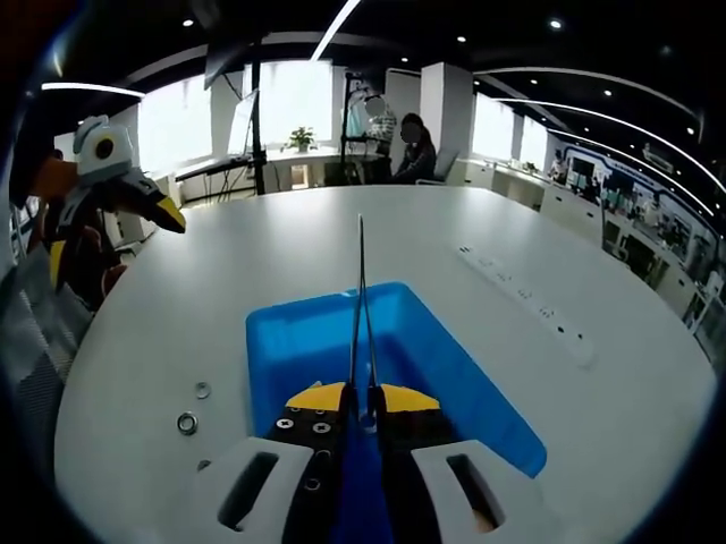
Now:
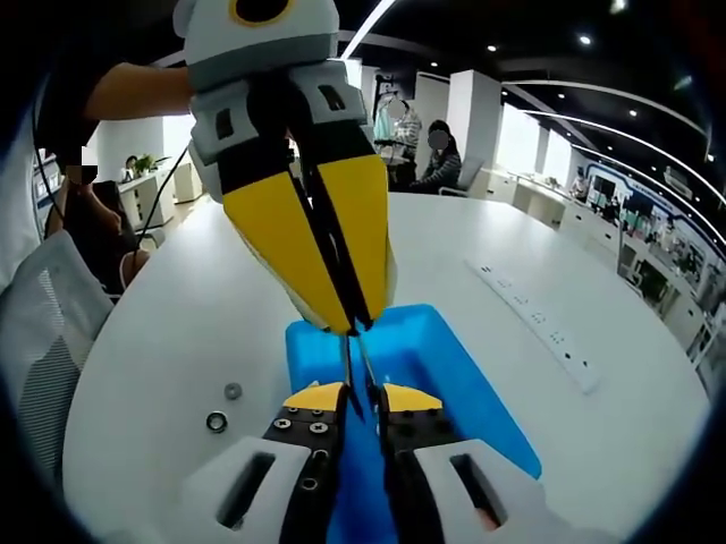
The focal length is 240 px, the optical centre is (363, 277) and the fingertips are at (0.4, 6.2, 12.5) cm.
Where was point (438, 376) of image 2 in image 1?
[418, 359]
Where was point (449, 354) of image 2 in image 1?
[429, 334]
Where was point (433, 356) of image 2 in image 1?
[411, 338]
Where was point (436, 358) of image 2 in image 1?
[414, 340]
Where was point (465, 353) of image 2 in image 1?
[446, 333]
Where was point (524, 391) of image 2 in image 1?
[517, 370]
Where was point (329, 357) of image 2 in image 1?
[297, 347]
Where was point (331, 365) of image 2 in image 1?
[300, 356]
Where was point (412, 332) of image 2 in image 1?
[385, 313]
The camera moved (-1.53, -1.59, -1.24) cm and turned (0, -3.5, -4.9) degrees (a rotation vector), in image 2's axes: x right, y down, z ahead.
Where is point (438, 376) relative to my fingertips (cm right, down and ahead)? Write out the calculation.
In image 1: (418, 359)
Lens distortion: too large to triangulate
Estimated depth ~ 18.0 cm
Right of the camera ~ 6.2 cm
Down from the camera ~ 8.2 cm
Offset = (right, down, depth) - fingertips = (6.2, 8.2, 18.0) - (0.4, 6.2, 12.5) = (5.8, 2.0, 5.5) cm
Between the fingers? no
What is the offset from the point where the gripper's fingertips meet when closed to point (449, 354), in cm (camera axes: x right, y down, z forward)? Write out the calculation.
In image 1: (429, 334)
Lens distortion: too large to triangulate
Estimated depth ~ 17.0 cm
Right of the camera ~ 6.6 cm
Down from the camera ~ 5.9 cm
Offset = (right, down, depth) - fingertips = (6.6, 5.9, 17.0) - (0.4, 6.2, 12.5) = (6.2, -0.3, 4.5) cm
Between the fingers? no
